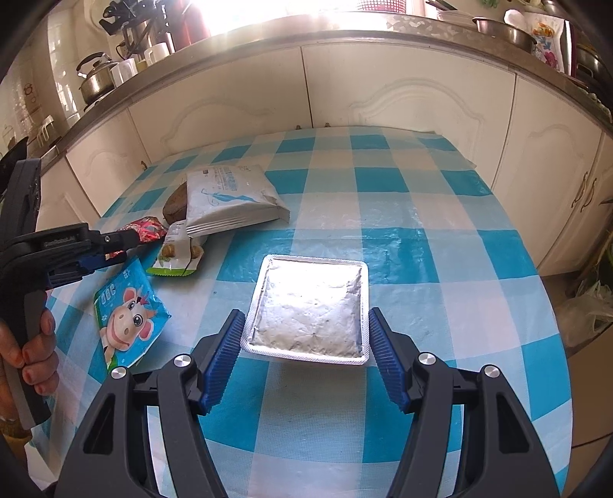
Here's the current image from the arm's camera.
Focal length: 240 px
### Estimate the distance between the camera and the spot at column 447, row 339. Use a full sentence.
The depth at the spot at column 447, row 339 is 11.9 centimeters.

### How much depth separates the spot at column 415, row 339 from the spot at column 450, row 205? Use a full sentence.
The front-to-back separation from the spot at column 415, row 339 back to the spot at column 450, row 205 is 7.8 centimeters.

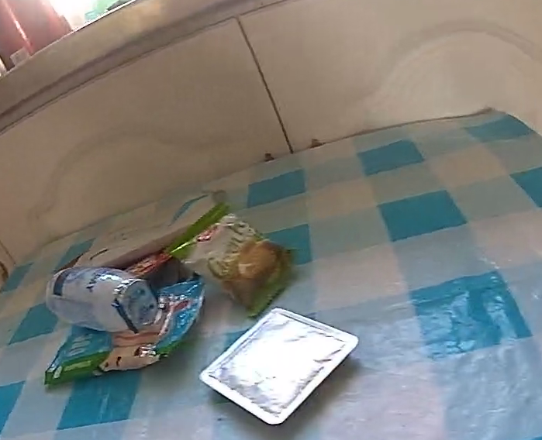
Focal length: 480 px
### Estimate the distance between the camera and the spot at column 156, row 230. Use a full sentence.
The depth at the spot at column 156, row 230 is 38.4 centimeters.

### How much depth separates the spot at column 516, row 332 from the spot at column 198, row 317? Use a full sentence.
The front-to-back separation from the spot at column 516, row 332 back to the spot at column 198, row 317 is 9.6 centimeters.

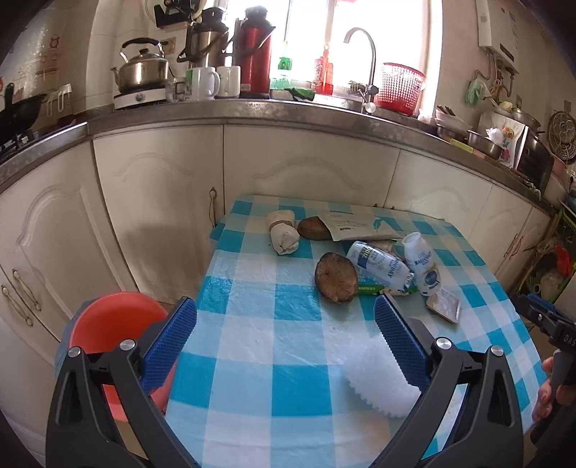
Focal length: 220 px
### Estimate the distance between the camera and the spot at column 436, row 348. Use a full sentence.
The depth at the spot at column 436, row 348 is 6.1 centimeters.

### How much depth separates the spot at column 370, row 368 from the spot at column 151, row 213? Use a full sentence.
The front-to-back separation from the spot at column 370, row 368 back to the spot at column 151, row 213 is 35.5 centimeters.

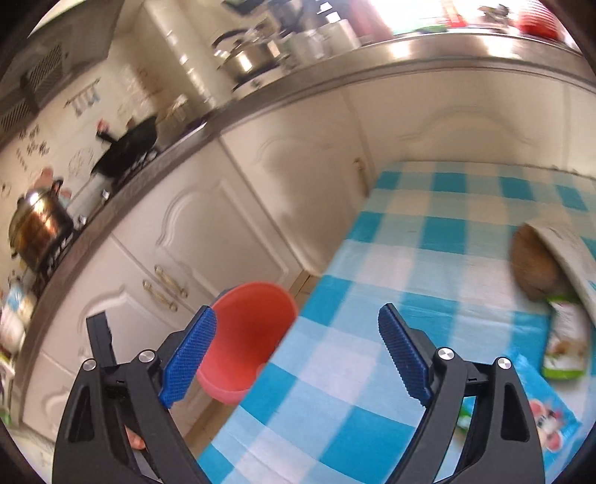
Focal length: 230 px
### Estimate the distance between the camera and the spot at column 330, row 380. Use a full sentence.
The depth at the spot at column 330, row 380 is 16.8 centimeters.

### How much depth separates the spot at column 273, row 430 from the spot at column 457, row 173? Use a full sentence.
The front-to-back separation from the spot at column 273, row 430 back to the spot at column 457, row 173 is 13.2 centimeters.

